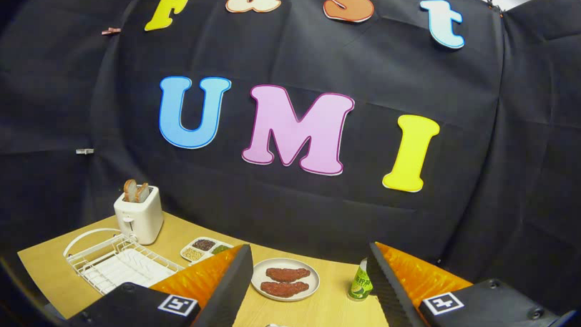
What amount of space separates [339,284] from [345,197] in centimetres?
34.6

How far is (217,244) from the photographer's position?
738 mm

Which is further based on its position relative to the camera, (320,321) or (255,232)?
(255,232)

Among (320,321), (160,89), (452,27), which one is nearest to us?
(320,321)

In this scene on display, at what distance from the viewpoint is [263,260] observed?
2.316 ft

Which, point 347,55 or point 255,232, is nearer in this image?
point 347,55

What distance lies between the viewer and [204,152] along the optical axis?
0.859 meters

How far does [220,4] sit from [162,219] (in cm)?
101.9

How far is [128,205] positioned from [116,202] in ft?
0.153

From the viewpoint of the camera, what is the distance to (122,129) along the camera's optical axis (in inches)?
36.23

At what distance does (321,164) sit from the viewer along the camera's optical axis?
0.796m

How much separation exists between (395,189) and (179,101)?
90.8cm

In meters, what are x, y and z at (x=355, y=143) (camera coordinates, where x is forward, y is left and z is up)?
(0.764, -0.217, 0.077)

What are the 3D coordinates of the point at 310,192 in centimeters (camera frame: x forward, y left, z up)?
(82.1, -6.8, -11.9)

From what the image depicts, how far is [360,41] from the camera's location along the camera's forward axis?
68.5cm

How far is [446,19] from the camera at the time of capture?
592mm

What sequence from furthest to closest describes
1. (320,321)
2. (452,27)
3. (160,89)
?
(160,89) > (452,27) > (320,321)

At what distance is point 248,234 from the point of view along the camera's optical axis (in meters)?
0.897

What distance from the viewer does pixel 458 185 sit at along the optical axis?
730 mm

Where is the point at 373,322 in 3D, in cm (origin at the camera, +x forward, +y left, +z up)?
(43.3, -19.2, -46.7)

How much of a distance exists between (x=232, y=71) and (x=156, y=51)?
44.5 cm

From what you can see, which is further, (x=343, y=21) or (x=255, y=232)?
(x=255, y=232)

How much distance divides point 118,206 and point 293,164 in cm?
61.9
